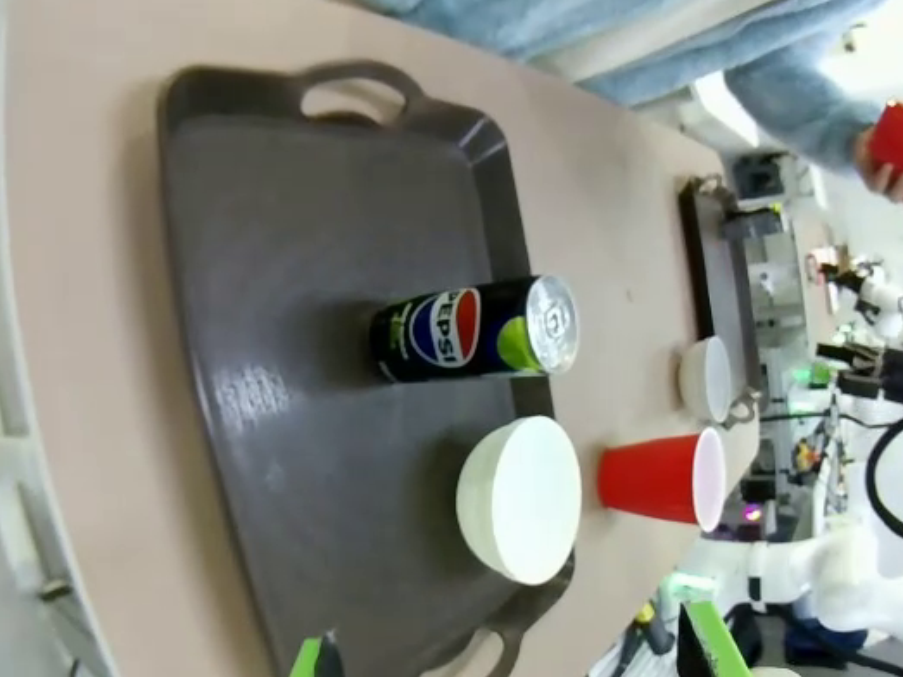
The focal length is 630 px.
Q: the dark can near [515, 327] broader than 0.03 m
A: Yep.
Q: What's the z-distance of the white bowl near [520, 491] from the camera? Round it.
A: Roughly 16 in.
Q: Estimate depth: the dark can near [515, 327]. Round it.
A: Roughly 12 in.
